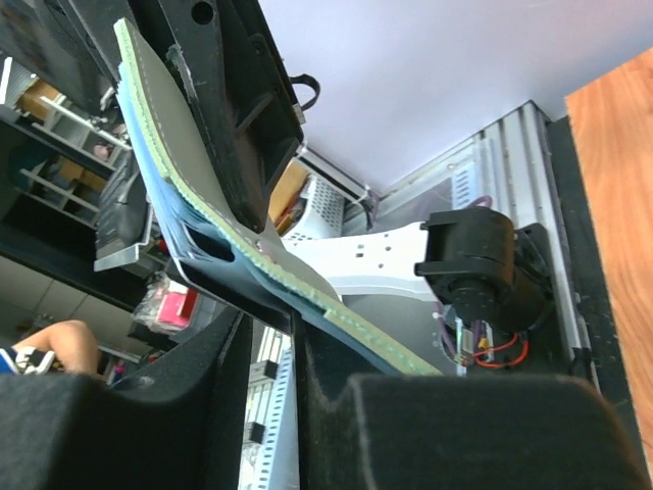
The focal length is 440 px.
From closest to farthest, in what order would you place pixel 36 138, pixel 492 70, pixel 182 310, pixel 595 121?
1. pixel 595 121
2. pixel 492 70
3. pixel 182 310
4. pixel 36 138

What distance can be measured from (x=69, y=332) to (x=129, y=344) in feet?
11.335

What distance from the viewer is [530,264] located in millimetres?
448

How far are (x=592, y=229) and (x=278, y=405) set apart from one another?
0.524m

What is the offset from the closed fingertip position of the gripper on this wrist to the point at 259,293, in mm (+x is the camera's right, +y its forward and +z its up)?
(1, -37, 6)

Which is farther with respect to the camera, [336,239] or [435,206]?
[435,206]

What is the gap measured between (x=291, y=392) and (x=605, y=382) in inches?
18.09

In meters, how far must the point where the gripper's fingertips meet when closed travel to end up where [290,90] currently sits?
0.100

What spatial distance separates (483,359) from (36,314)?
4498mm

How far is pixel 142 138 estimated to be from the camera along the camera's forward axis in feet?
0.334

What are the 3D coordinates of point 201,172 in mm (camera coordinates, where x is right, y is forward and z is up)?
(-35, 121, 21)

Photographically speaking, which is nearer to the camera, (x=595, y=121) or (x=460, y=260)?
(x=460, y=260)

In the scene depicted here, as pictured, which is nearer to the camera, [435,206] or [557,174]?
[557,174]

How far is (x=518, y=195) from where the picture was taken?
55.6 cm

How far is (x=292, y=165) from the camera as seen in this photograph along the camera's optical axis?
0.867 meters

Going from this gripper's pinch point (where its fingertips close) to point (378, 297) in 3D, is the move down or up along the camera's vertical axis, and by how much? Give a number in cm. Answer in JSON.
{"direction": "down", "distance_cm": 6.1}

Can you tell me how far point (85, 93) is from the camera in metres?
0.615

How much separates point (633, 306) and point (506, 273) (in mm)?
123

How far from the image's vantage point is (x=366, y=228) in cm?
77.1

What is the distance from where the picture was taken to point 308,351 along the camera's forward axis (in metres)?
0.091

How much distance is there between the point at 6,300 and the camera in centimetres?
374.6

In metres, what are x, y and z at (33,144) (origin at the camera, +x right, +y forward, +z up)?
(-2.853, 4.015, 0.979)

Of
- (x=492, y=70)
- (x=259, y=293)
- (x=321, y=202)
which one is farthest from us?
(x=321, y=202)

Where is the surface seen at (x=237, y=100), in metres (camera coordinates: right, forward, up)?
(-0.035, 0.167, 0.056)

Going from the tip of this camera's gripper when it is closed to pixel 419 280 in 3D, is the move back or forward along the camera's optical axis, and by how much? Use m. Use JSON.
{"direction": "forward", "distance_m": 0.243}

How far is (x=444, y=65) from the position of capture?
0.591m
